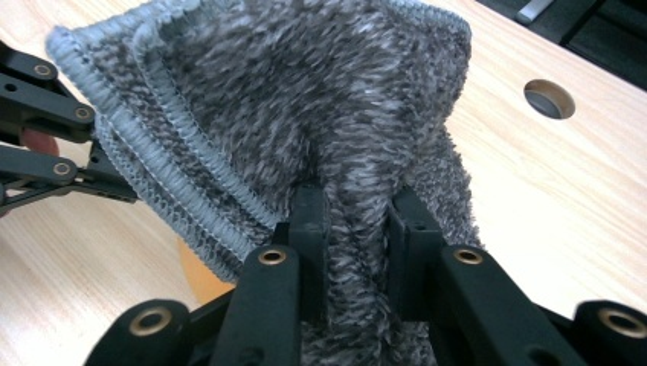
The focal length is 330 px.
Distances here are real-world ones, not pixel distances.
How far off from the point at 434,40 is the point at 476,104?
22.7 cm

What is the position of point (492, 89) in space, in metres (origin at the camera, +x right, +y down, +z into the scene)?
(0.161, -0.089, 0.314)

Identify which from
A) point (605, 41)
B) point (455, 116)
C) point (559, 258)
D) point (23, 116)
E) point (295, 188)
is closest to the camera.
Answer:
point (295, 188)

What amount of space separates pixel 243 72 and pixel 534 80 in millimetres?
345

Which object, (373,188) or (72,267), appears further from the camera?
(72,267)

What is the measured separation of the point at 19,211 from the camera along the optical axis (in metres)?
0.211

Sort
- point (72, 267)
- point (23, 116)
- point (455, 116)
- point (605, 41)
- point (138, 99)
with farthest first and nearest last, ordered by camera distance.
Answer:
point (605, 41)
point (455, 116)
point (72, 267)
point (23, 116)
point (138, 99)

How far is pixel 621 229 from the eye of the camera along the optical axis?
257 millimetres

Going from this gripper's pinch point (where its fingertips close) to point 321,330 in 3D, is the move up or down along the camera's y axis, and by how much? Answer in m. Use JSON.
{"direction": "down", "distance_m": 0.033}

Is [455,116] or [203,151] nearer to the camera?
[203,151]

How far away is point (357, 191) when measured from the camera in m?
0.089

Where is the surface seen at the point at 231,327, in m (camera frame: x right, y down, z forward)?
(-0.015, 0.023, 0.053)

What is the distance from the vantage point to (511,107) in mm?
306

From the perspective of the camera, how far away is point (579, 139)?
0.297 meters

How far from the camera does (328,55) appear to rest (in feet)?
0.294

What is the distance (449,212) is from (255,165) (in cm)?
9.5

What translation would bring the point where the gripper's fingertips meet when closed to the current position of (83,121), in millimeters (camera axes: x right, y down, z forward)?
(-114, -33, 31)

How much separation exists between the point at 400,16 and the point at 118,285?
0.210m

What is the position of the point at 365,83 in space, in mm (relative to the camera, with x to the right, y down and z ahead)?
(12, -27, 90)

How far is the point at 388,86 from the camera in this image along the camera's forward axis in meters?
0.089

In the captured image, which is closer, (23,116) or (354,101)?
(354,101)

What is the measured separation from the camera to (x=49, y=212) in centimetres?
21.3

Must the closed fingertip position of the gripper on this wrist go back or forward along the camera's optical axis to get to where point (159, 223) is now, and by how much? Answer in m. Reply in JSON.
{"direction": "forward", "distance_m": 0.106}

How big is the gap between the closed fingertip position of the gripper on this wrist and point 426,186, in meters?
0.037

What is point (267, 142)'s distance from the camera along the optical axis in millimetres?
92

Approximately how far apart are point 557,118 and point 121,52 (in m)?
0.361

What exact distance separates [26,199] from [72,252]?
0.094 metres
